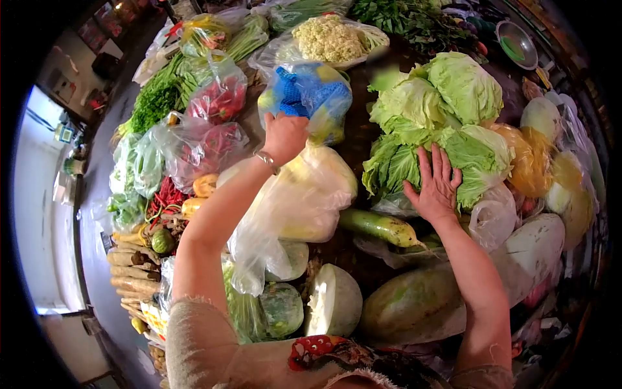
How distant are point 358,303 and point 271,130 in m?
0.384

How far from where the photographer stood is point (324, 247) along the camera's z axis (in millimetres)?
490

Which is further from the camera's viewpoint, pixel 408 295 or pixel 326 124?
pixel 326 124

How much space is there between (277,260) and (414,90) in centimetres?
47.2

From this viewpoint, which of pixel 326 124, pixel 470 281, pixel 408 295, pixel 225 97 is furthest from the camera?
pixel 225 97

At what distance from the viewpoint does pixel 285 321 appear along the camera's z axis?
1.186ft

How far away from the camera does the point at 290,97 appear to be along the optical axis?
47.6 centimetres

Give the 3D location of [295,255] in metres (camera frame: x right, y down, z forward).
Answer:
(-0.051, 0.131, 0.417)

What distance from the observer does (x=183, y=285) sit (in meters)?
0.187

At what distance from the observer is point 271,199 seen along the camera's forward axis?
39.4 centimetres

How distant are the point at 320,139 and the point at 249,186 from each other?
0.218 m

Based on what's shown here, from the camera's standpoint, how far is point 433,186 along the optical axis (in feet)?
1.185

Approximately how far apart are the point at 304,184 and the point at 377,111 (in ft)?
0.902

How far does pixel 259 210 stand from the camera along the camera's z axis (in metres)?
0.389

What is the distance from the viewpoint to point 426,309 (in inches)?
11.87

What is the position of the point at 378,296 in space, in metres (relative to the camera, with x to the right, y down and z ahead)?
(0.126, 0.216, 0.370)

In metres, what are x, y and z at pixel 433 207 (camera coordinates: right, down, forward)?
(0.236, 0.026, 0.360)

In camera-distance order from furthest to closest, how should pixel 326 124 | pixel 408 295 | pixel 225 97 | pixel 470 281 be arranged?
pixel 225 97 > pixel 326 124 > pixel 408 295 > pixel 470 281

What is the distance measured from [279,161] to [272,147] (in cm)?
2.9

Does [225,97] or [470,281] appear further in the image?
[225,97]

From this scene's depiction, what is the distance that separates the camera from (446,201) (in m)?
0.354

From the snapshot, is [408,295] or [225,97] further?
[225,97]

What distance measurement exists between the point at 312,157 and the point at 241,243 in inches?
9.97
